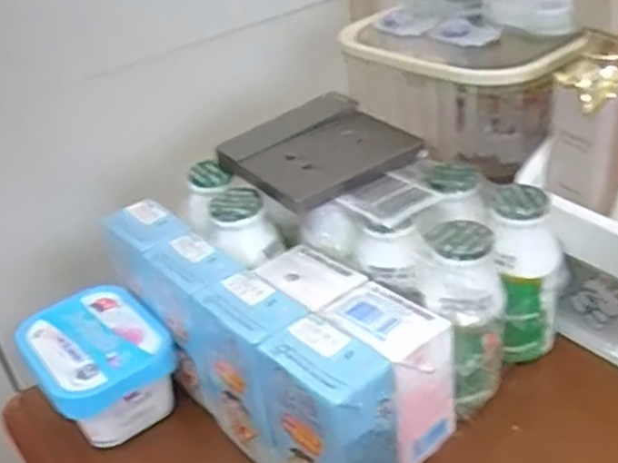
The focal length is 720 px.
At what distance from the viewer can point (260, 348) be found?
297 mm

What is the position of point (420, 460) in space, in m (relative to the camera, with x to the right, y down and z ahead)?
(0.053, 0.109, 0.342)

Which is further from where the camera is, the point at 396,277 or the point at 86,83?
the point at 86,83

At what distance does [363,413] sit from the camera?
0.901 ft

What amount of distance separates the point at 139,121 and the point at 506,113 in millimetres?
294

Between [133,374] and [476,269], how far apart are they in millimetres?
174

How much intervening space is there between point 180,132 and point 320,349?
1.178 feet

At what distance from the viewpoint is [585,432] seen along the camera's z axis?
1.148 ft

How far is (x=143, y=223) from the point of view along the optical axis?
1.296 feet

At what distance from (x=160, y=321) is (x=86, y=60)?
0.23 m

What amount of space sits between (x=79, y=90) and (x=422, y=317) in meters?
0.33

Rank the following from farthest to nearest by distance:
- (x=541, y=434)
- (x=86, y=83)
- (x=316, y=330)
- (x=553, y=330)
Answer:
(x=86, y=83)
(x=553, y=330)
(x=541, y=434)
(x=316, y=330)

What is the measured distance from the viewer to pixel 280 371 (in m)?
0.29

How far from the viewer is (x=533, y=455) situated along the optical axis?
1.120ft

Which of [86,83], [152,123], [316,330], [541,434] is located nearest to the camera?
[316,330]

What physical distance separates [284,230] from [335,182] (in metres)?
0.05

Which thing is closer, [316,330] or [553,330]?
[316,330]

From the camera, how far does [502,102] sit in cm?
56.5

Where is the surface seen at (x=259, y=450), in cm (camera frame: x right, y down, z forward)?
(-2.3, 10.4, 34.2)

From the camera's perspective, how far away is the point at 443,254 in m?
0.33

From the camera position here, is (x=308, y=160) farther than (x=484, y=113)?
No

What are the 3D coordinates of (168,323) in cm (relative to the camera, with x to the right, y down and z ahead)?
(-7.2, 4.7, 37.3)

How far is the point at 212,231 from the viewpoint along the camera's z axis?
15.93 inches
